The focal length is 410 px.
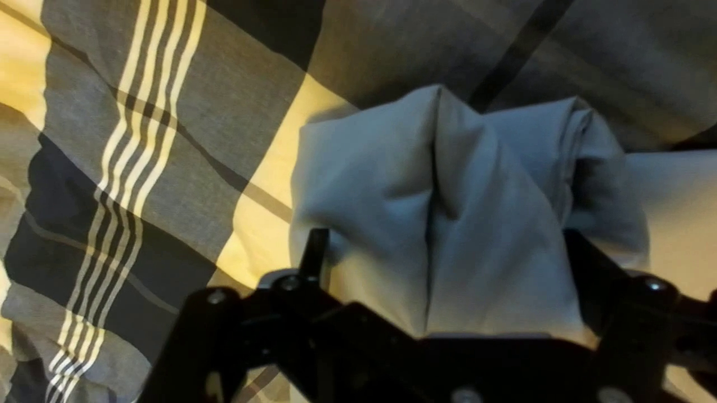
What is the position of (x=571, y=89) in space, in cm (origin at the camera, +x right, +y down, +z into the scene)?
(8.8, -4.8, 17.2)

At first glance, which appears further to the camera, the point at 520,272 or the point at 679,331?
the point at 520,272

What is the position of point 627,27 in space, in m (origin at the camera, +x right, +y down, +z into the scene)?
(0.102, -0.068, 0.159)

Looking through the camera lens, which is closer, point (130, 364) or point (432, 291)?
point (432, 291)

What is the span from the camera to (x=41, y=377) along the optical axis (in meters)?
0.450

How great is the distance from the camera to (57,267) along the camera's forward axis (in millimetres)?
347

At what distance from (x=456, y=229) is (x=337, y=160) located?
0.056 meters

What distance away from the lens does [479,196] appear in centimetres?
14.4

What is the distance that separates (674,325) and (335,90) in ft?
0.556

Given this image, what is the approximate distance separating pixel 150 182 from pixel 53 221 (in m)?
0.114

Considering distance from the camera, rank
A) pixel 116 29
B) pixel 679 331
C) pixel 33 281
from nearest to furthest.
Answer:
1. pixel 679 331
2. pixel 116 29
3. pixel 33 281

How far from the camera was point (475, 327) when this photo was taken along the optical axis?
0.150m

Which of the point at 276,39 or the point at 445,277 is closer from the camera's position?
the point at 445,277

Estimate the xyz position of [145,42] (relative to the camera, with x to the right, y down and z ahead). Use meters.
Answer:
(-0.123, -0.091, 0.233)

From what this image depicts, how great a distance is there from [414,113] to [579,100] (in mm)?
62

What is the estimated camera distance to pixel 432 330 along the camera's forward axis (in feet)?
0.506

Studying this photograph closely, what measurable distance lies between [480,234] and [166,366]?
105mm

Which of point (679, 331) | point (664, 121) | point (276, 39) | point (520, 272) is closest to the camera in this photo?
point (679, 331)

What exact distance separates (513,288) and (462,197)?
37 millimetres

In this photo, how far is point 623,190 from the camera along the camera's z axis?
0.494 ft

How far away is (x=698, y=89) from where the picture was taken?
6.34 inches

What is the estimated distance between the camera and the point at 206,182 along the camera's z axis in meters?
0.262

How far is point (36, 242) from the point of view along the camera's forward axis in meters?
0.338
